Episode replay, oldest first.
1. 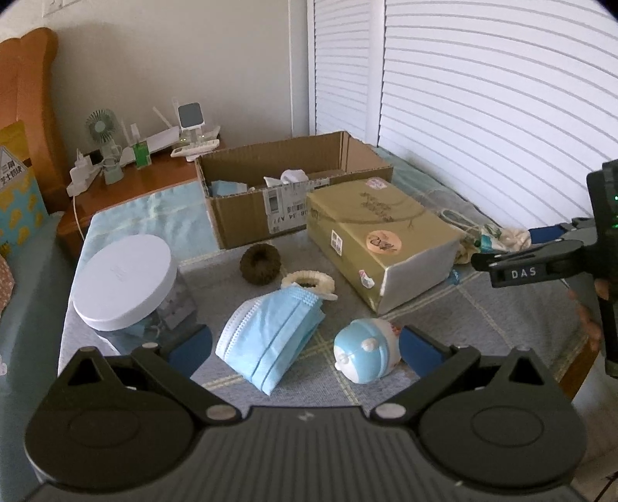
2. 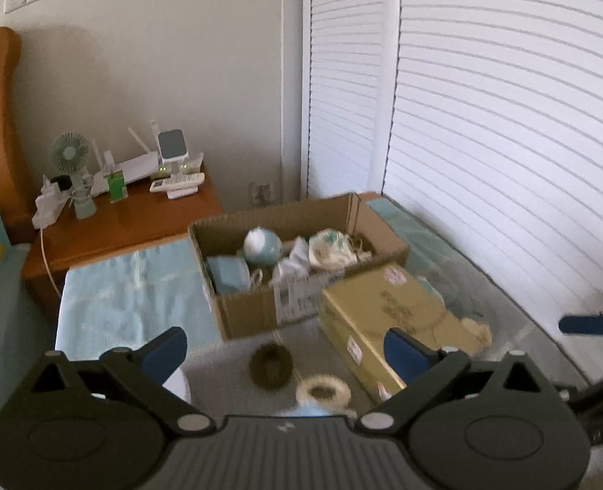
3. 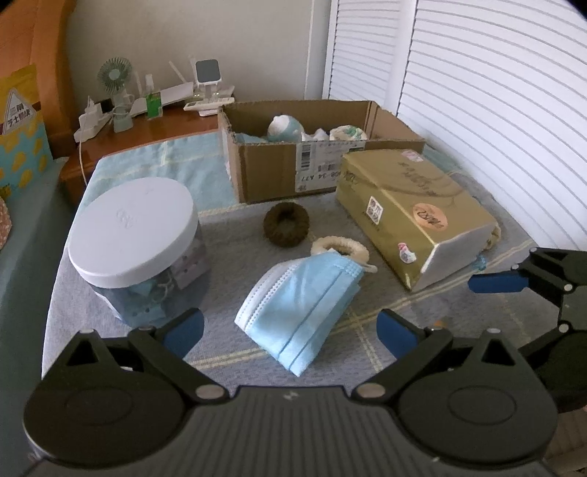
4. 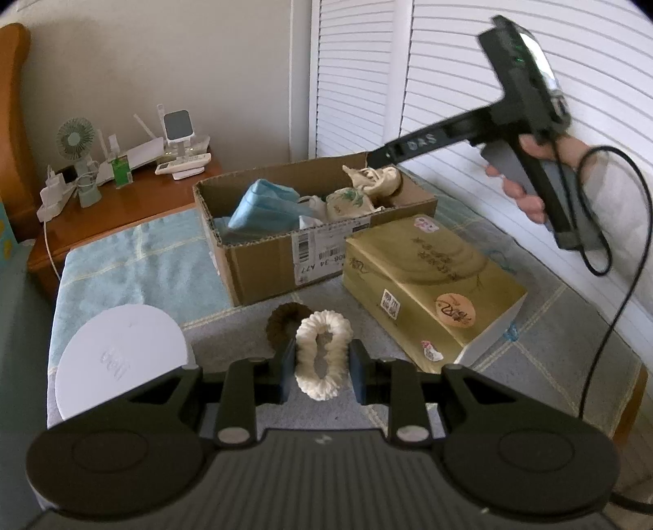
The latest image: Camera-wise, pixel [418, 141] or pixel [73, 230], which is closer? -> Pixel [418, 141].
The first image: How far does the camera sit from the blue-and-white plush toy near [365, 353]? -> Approximately 174 millimetres.
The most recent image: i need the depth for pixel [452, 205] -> Approximately 406 millimetres.
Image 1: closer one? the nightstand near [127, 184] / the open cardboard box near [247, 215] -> The open cardboard box.
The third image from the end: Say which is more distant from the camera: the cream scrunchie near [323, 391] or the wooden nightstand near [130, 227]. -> The wooden nightstand.
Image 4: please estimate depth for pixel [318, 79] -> Approximately 778 millimetres.
